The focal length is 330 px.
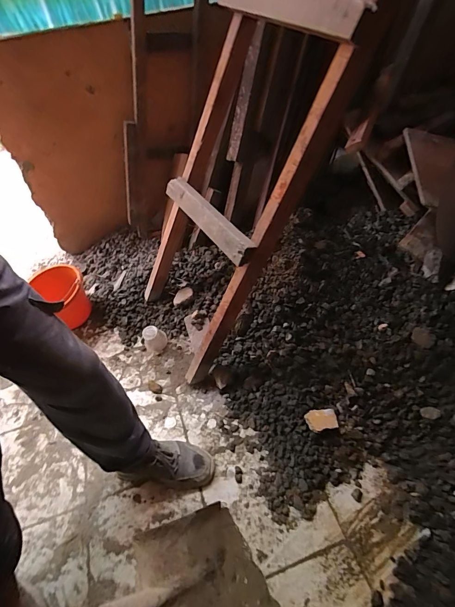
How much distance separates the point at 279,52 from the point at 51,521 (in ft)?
4.512

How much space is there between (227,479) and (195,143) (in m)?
0.939

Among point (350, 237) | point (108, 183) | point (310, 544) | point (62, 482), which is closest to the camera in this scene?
point (310, 544)

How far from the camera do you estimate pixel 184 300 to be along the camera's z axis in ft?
4.013

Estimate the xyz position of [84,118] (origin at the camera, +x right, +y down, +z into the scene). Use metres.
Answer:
(-0.528, -0.681, 1.207)

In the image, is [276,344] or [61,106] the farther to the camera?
[61,106]

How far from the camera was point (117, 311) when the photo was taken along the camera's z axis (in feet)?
4.169

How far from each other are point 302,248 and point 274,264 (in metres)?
0.100

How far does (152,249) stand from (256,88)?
71.6 centimetres

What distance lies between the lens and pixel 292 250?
1041mm

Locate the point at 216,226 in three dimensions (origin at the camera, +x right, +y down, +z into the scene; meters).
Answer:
(-0.028, -0.195, 0.830)

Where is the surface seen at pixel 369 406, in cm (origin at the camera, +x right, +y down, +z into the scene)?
(38.9, 28.4, 89.9)

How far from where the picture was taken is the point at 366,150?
1038mm

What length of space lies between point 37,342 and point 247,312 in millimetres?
672

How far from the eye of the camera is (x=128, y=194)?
1.348 meters

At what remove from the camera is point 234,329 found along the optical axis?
1.086 meters

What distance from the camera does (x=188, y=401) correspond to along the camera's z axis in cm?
103.5

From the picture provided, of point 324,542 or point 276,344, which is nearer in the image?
point 324,542

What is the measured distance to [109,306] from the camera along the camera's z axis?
4.246ft

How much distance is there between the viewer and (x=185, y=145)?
4.001ft

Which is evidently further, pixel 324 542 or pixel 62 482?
pixel 62 482

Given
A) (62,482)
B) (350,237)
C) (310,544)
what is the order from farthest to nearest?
(350,237) > (62,482) > (310,544)

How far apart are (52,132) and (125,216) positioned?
39.0cm
